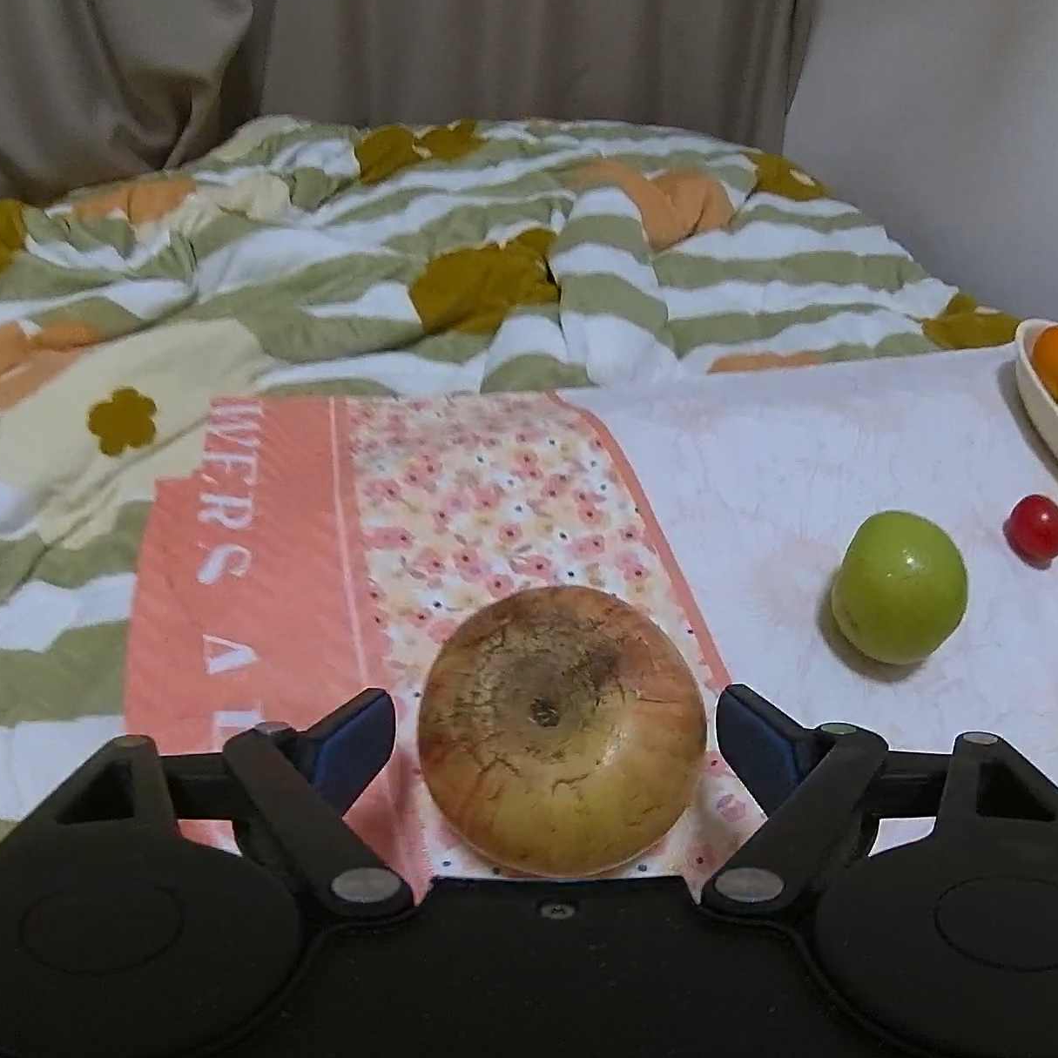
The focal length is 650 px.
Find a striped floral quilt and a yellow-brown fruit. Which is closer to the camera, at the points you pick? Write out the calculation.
Striped floral quilt: pixel (383, 232), depth ≈ 71.6 cm
Yellow-brown fruit: pixel (560, 728), depth ≈ 13.1 cm
Comparison: 13.1 < 71.6
Answer: yellow-brown fruit
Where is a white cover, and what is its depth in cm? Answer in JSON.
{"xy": [777, 466], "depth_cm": 27.5}
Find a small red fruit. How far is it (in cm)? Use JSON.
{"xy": [1036, 528], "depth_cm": 24.9}
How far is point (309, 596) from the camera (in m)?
0.209
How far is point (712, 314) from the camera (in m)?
0.691
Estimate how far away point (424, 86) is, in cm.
102.8
